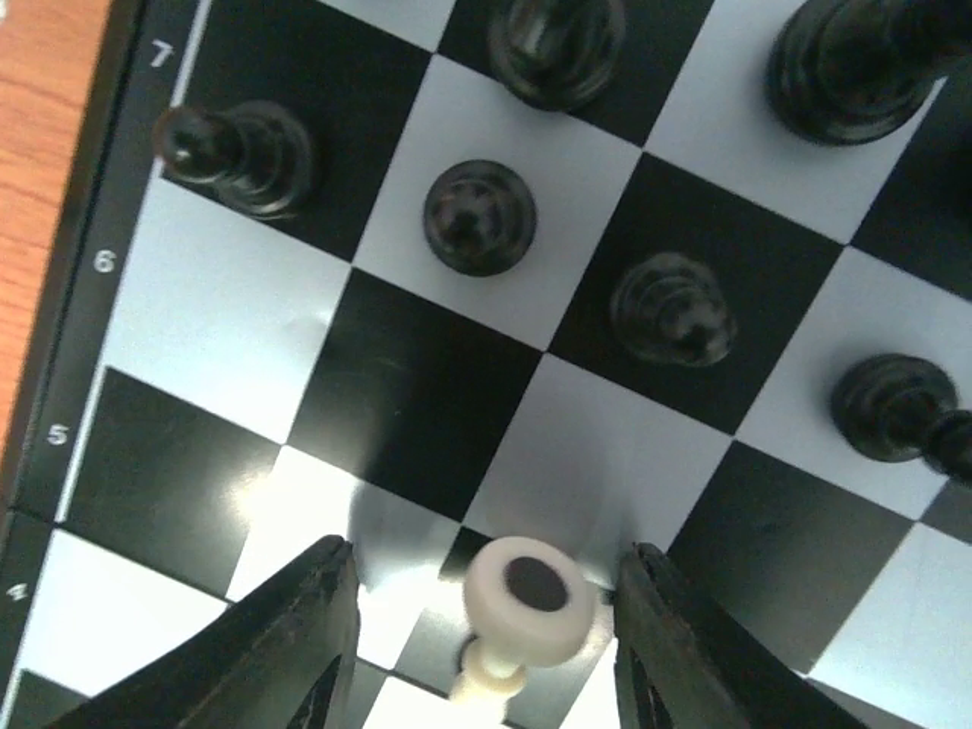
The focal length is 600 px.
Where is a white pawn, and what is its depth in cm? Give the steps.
Pixel: (527, 599)
Edge pixels: (517, 693), (536, 540)
Span in the image = sqrt((536 - 517)**2 + (693 - 540)**2) = 154 px
True span ~ 2.3 cm
Depth = focal length * true span / span in the image = 600 * 2.3 / 154 = 9.0 cm
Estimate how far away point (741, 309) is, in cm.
8.5
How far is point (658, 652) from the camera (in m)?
0.073
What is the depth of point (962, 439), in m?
0.068
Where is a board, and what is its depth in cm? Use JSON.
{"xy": [251, 388], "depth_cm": 9.4}
